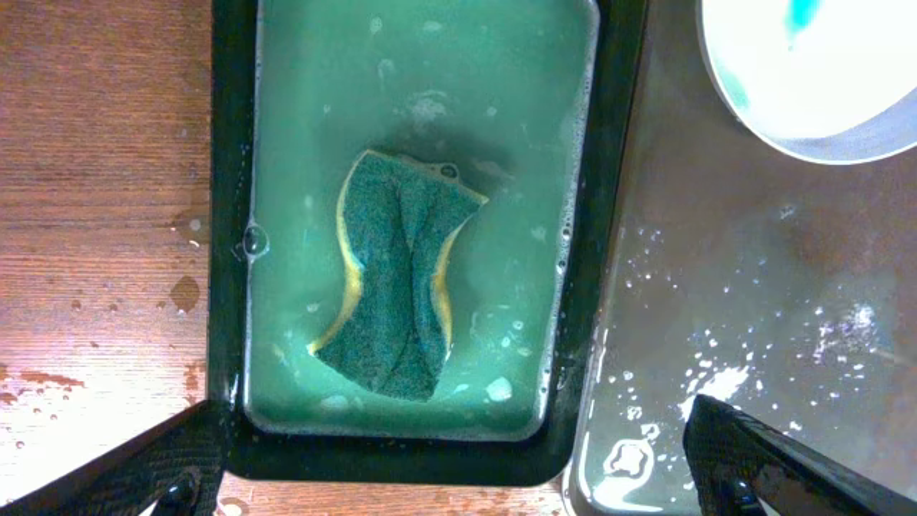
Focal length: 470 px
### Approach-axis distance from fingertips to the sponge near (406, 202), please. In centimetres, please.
14.7 centimetres.

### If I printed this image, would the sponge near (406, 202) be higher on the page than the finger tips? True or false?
True.

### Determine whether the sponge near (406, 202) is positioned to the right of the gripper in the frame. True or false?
False.

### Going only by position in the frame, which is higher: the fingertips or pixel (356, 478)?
The fingertips.

